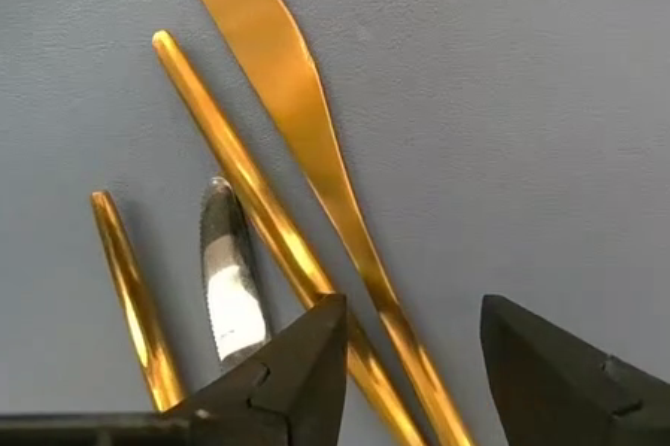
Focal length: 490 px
If only the left half of the picture were kept, would the silver blade be cropped out? -> no
In a sideways sweep starting at the far left edge of the camera view, does the gripper line up with the silver blade before or after its current spot? -> before
